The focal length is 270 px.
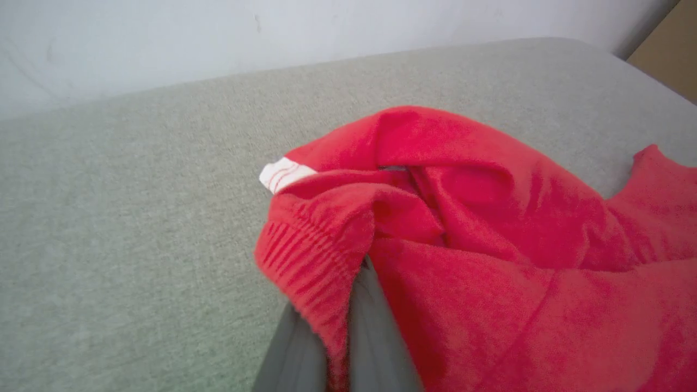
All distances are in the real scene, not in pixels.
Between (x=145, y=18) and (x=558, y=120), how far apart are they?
1.444 feet

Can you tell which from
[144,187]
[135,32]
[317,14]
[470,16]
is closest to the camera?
[144,187]

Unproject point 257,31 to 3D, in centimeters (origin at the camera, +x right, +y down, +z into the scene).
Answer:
(-11.8, -20.9, 35.4)

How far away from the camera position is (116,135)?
18.9 cm

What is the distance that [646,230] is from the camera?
0.148 meters

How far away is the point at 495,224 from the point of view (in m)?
0.137

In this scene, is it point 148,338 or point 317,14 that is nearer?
point 148,338

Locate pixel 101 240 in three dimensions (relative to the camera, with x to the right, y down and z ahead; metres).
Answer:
(-0.125, 0.026, 0.134)

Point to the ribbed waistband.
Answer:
(305, 256)

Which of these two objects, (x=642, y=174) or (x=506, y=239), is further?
(x=642, y=174)

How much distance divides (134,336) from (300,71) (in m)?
0.247

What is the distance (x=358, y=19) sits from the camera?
39.7 cm

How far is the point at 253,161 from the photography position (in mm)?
176

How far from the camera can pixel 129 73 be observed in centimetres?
32.8

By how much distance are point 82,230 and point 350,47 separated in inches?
16.07

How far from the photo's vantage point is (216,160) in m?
0.174

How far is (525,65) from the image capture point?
0.316m

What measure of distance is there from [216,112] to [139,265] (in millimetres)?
129
